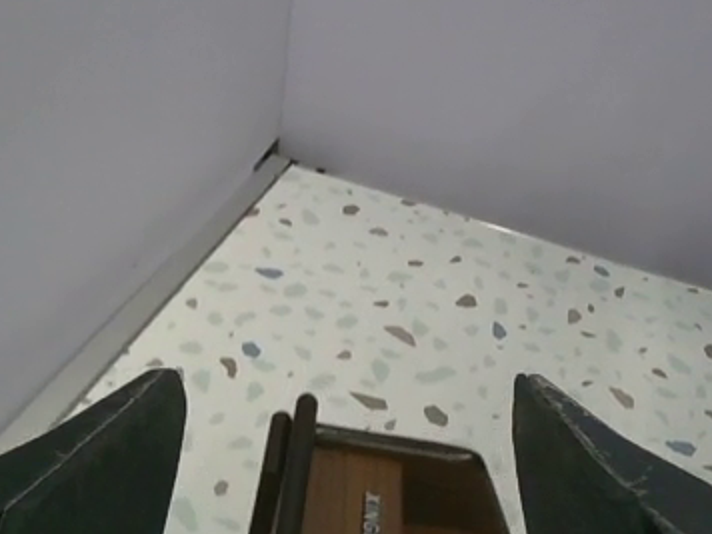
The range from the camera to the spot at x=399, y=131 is 77.0 cm.
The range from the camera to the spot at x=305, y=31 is 74.9 cm.
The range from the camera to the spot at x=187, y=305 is 57.7 cm.
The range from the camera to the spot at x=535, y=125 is 72.1 cm.
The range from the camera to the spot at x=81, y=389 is 50.0 cm.
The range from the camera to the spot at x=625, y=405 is 55.4 cm.
